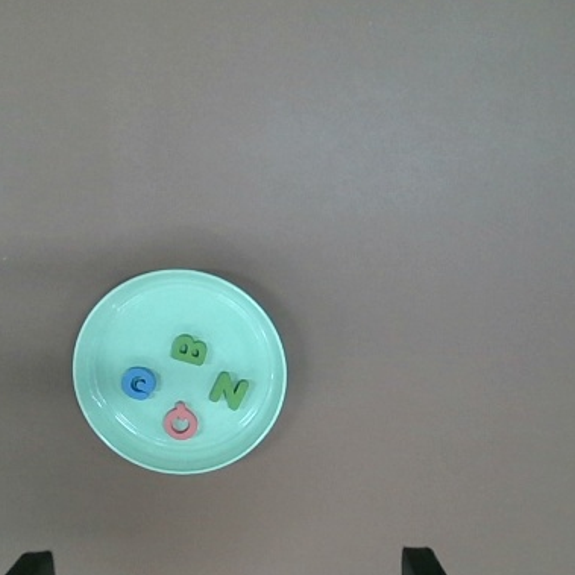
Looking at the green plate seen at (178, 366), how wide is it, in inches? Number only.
7.8

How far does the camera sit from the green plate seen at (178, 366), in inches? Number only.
22.3

